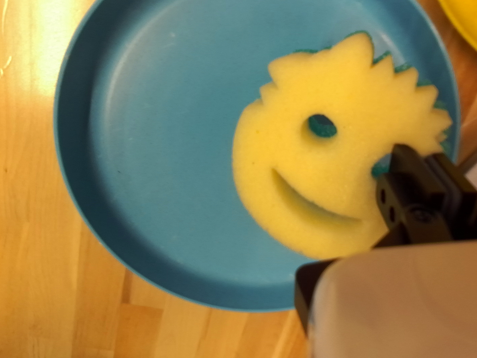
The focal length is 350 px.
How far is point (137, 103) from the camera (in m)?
0.222
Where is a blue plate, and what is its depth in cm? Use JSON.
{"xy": [164, 75], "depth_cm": 21.6}
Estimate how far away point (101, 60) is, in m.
0.207
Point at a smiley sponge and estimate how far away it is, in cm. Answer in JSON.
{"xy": [338, 108], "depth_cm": 14.6}
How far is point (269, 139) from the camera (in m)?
0.155
